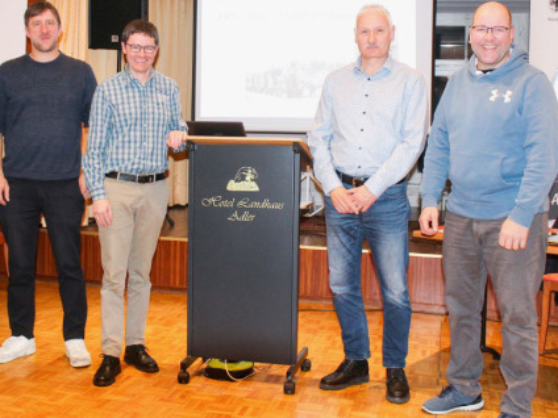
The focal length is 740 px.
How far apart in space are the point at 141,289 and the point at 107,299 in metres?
0.18

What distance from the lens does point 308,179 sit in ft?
25.7

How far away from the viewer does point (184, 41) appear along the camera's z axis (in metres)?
8.20

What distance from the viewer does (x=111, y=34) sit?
217 inches

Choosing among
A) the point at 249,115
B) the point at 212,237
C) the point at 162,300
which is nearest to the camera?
the point at 212,237

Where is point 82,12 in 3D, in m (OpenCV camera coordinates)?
(-1.68, -1.68, 6.17)

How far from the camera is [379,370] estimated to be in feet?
12.5

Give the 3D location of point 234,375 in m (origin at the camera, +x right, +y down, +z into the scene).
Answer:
(-0.21, 0.80, 3.54)

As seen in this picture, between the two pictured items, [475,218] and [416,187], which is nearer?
[475,218]

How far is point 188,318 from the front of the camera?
11.4 ft

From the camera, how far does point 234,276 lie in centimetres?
341

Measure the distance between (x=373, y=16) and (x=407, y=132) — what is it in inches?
20.1

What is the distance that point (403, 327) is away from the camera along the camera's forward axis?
132 inches

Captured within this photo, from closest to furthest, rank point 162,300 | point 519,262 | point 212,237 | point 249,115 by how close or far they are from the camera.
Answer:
1. point 519,262
2. point 212,237
3. point 162,300
4. point 249,115

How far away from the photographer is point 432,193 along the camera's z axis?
319 centimetres

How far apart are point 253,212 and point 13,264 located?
1266 mm

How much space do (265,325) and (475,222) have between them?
1.06m

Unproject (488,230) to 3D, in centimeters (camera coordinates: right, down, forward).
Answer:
(81, 8, 294)

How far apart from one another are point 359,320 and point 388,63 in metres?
1.17

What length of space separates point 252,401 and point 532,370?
1.17 meters

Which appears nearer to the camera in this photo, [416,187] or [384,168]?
[384,168]

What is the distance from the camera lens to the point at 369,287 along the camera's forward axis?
526cm

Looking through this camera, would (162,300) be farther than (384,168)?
Yes
